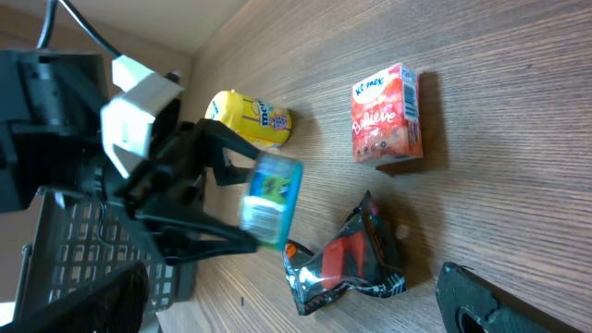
From the gripper camera's point of view, where exactly is the packet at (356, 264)? Please answer with x, y, z in cm using the axes x right, y down, z forward.
=> [5.2, 8.1, 24.6]
Suppose the fingertips of the gripper sit at the origin. Along the camera axes, x right, y down, z forward, where is the yellow bottle, in cm?
=> [-3.9, -8.8, 26.9]
